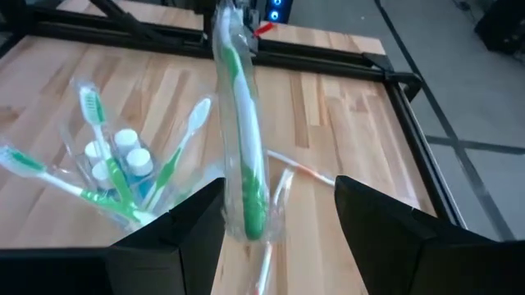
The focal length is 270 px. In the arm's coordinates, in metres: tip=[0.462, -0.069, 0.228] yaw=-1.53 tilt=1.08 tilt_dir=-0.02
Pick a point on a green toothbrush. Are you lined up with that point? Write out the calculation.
Green toothbrush: pixel (17, 162)
Going straight down, the gripper lands: below the picture
Gap right in the picture ≈ -0.173 m
Gap up in the picture ≈ 0.054 m
Picture right, in the arm's axes = (cos(yaw), sin(yaw)) = (cos(-1.53), sin(-1.53)) = (0.041, -0.999)
Picture up, in the arm's axes = (-sin(yaw), cos(yaw)) = (0.999, 0.041)
Move = gap right × picture right + gap up × picture up = -0.173 × (0.041, -0.999) + 0.054 × (0.999, 0.041) = (0.047, 0.175) m
Goal = tip + move = (0.462, -0.069) + (0.047, 0.175) = (0.509, 0.106) m
Length of the move = √(0.047² + 0.175²) = 0.181 m
Lined up (within 0.02 m)? 0.181 ≥ 0.02, so no
